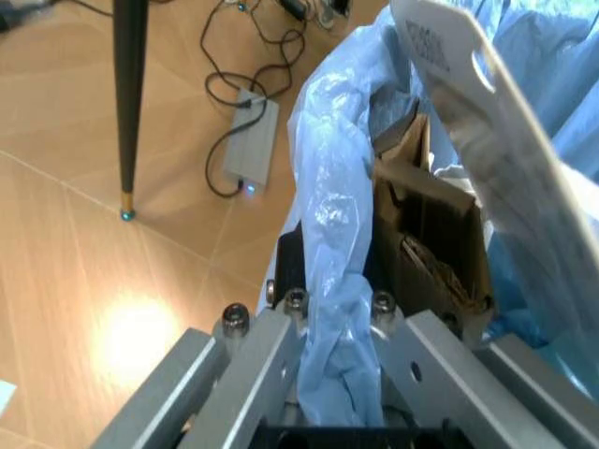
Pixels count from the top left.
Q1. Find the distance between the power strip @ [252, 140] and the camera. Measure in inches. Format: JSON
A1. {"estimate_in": 36.9}

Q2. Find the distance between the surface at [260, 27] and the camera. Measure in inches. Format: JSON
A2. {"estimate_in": 46.2}

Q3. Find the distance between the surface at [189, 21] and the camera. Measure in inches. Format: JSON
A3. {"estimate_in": 42.1}

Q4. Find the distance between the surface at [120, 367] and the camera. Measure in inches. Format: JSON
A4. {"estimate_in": 26.6}

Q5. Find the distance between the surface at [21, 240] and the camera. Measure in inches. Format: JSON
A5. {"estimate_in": 27.4}

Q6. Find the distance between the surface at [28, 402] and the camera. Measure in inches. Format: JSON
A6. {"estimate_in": 24.0}

